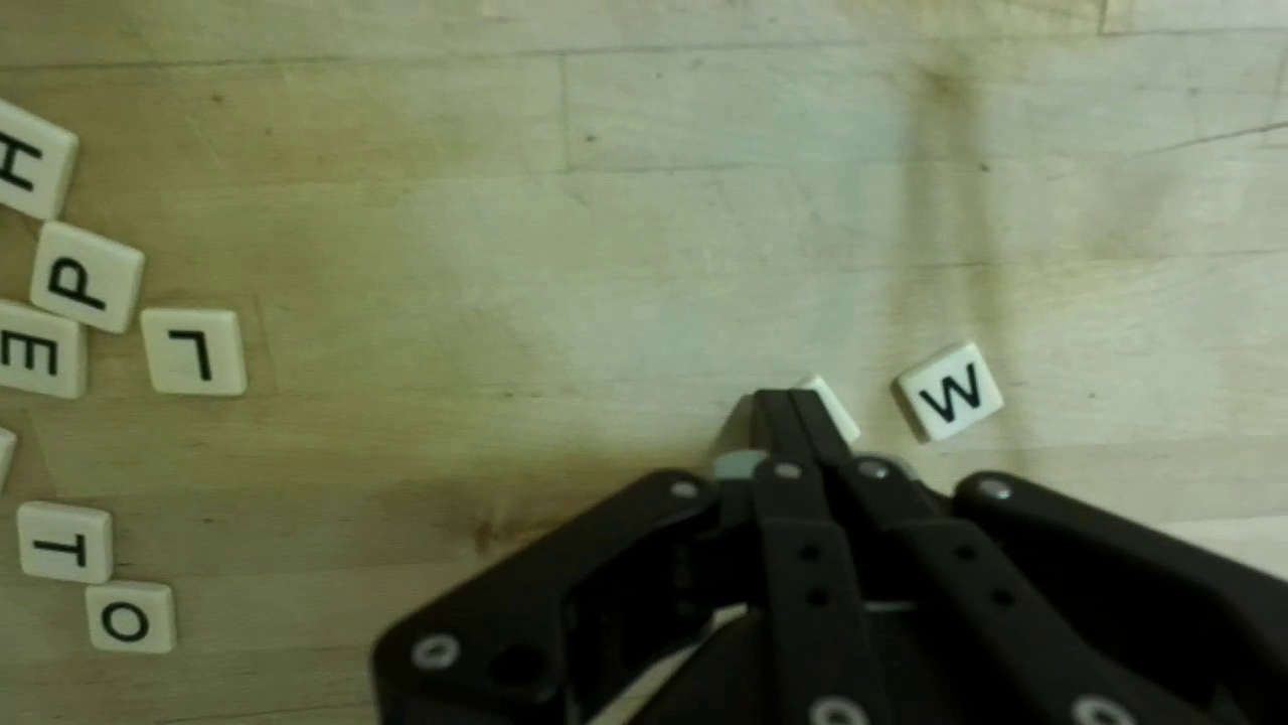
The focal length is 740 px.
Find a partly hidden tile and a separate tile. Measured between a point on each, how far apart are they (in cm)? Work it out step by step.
Partly hidden tile: pixel (37, 144), depth ~ 14.4 cm
Separate tile: pixel (189, 335), depth ~ 15.8 cm
Difference across the image ~ 4.2 cm
Depth difference = 15.8 - 14.4 = 1.4 cm
Distance = sqrt(difference across the image**2 + depth difference**2) = sqrt(4.2**2 + 1.4**2) = 4.4 cm
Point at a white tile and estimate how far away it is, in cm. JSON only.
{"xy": [87, 278], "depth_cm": 15.3}
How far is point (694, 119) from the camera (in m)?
0.152
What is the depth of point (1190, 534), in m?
0.193
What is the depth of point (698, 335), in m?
0.169
